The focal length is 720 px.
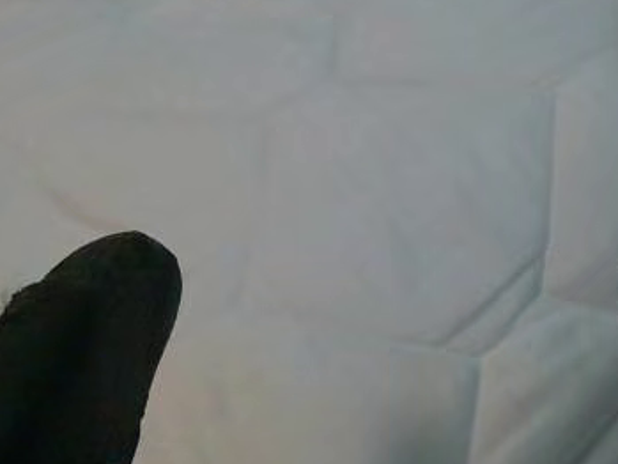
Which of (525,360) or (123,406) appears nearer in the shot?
(123,406)

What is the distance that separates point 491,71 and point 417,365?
13.2cm

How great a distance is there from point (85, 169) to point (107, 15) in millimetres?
100

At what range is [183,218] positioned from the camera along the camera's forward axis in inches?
12.09

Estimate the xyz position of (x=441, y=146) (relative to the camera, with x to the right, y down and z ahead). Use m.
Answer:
(0.056, -0.036, 0.302)

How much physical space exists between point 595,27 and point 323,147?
5.16 inches

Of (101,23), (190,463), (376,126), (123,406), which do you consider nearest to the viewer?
(123,406)

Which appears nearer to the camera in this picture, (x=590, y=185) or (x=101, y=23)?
(x=590, y=185)

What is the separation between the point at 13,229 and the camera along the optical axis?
0.323 meters

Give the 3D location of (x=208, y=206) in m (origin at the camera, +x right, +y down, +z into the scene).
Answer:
(-0.042, -0.011, 0.307)

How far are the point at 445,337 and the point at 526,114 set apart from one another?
0.101m

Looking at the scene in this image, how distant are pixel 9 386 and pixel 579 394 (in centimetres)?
26.1

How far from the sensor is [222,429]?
0.267 meters

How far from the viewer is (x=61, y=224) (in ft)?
1.049

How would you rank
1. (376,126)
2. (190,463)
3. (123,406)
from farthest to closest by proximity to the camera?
(376,126) → (190,463) → (123,406)

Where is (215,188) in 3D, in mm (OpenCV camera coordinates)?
(-40, -19, 312)

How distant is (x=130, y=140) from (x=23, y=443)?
28.5 centimetres

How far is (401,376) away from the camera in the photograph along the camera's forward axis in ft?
0.893

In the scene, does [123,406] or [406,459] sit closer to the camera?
[123,406]

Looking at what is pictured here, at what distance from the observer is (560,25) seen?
0.314 m

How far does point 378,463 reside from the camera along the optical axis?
0.265 meters

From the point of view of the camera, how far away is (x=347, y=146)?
1.013 ft

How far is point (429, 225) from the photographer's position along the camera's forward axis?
0.289 m
